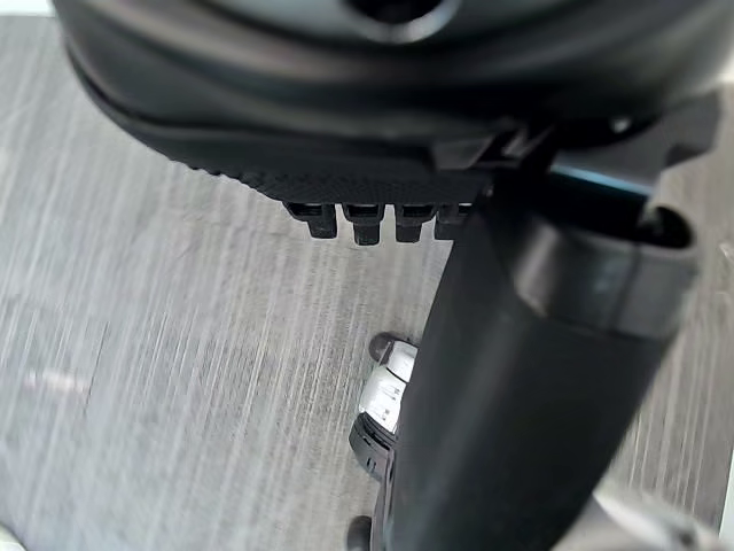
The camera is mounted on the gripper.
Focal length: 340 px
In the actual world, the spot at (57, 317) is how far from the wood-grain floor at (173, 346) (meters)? 0.240 m
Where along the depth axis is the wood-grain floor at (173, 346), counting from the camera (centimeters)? 62.4 cm
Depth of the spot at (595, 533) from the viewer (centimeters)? 8.4 cm
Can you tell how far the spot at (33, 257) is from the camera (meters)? 0.657 m
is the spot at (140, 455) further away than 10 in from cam yep
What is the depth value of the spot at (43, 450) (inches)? 24.2 in
